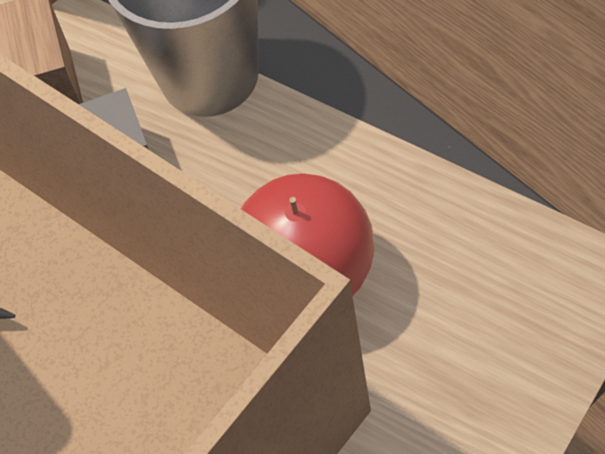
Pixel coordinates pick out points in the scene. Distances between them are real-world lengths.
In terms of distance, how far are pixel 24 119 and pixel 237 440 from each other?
6.78 inches

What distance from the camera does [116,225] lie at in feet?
1.943

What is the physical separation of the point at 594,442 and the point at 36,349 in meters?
0.818

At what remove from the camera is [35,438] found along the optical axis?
584 millimetres

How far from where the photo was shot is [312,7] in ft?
5.213

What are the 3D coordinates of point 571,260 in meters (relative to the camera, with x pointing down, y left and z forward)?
(0.014, -0.115, 0.602)

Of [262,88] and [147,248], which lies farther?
[262,88]

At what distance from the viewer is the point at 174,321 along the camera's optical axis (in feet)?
1.982

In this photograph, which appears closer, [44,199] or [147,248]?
[147,248]

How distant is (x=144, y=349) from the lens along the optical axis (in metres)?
0.599

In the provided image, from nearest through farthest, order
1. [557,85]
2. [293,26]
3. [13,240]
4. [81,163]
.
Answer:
[81,163], [13,240], [293,26], [557,85]

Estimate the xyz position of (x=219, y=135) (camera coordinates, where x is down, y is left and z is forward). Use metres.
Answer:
(-0.043, 0.038, 0.652)

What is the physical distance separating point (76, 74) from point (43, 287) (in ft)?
0.377

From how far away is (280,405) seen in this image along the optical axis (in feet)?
1.584

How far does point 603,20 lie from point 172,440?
1.082 m

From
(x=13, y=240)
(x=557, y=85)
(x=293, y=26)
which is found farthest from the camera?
(x=557, y=85)

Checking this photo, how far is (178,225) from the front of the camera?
0.533m

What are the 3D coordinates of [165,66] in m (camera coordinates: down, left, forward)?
(-0.070, 0.060, 0.615)

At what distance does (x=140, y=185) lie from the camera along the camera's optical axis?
0.526 meters

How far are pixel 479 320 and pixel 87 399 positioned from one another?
0.169 meters

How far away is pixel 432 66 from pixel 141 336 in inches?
38.58

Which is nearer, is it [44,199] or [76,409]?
[76,409]

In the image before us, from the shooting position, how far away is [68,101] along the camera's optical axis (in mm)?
522
